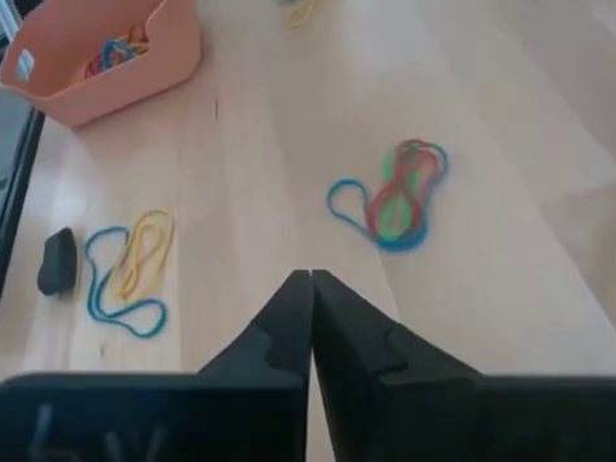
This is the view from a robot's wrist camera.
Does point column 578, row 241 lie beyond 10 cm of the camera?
Yes

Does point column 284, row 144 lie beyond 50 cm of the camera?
No

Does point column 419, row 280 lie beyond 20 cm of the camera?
Yes

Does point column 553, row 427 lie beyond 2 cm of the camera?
Yes

